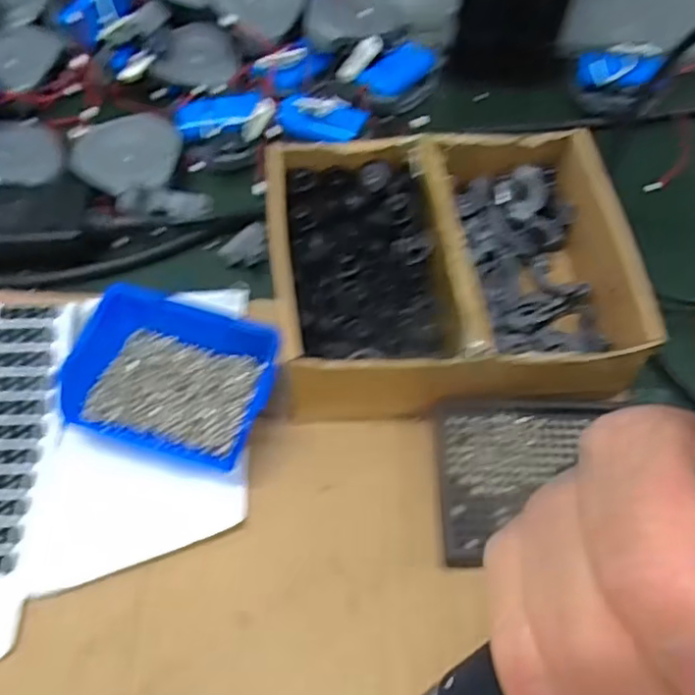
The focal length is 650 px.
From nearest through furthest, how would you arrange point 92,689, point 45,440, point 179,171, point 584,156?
1. point 92,689
2. point 45,440
3. point 584,156
4. point 179,171

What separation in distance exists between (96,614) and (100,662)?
0.023 m

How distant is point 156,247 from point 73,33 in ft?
0.702

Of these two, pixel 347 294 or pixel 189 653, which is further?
pixel 347 294

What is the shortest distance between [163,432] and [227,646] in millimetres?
120

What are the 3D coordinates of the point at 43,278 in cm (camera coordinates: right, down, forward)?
(-20.6, -4.7, 43.7)

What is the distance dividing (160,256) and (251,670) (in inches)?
11.00

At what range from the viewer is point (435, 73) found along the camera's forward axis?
54.8 cm

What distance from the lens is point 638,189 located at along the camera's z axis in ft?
1.642

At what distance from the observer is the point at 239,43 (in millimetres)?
522

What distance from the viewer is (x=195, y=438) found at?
0.367 metres

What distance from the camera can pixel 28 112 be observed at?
19.66 inches

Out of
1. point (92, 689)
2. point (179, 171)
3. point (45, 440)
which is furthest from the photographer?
point (179, 171)

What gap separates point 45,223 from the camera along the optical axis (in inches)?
16.87

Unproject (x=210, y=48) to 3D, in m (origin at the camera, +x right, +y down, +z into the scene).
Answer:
(-0.111, -0.242, 0.523)

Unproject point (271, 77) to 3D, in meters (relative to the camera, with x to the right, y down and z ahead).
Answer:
(-0.061, -0.216, 0.516)

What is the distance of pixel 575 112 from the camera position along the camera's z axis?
1.724ft

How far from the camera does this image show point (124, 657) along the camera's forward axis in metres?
0.314

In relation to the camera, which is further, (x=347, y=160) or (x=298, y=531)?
(x=347, y=160)

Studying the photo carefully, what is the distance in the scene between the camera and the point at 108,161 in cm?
47.7

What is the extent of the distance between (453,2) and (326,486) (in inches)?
15.82

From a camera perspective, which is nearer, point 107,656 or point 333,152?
point 107,656

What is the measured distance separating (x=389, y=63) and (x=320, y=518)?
1.225ft
